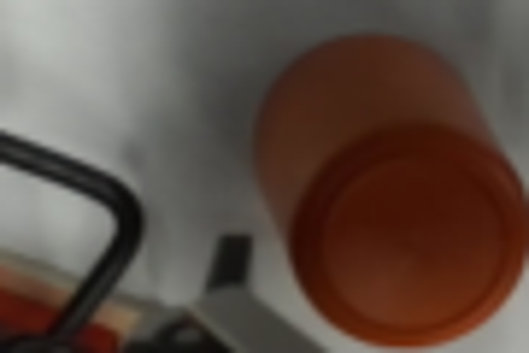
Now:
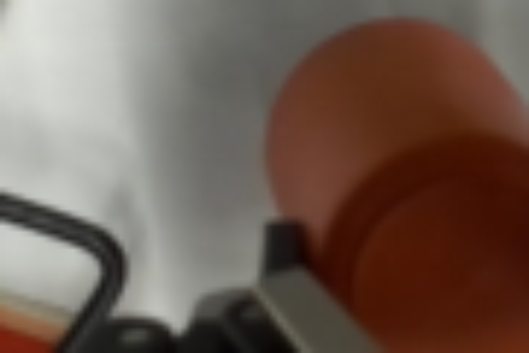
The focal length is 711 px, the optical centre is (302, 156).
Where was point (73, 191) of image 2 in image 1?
[85, 140]
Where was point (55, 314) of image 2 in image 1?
[61, 277]
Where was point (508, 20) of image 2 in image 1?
out of view
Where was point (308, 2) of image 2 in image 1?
out of view
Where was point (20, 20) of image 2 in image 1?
out of view
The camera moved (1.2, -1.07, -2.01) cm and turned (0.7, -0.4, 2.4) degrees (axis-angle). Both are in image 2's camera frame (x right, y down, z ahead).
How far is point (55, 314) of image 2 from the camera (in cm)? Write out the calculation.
Same point in image 1: (61, 277)
Lens distortion: small
With the camera's turn undone = (61, 277) rotated by (-0.7, 0.4, -2.4) degrees = (71, 296)
Shift in y = 296 - 314 = -18 px
Pixels from centre = 296 - 156 = 140 px
Depth = (focal length × move down - pixels from centre × move ahead) / shift = (711 × (-1.07) - 140 × (-2.01)) / (-18) = (-760.77 - (-281.4)) / (-18) = -479.37 / (-18) = 26.6 cm
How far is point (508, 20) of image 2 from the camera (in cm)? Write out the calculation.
Same point in image 1: out of view, so can't triangulate
Estimated depth ≈ 25.2 cm
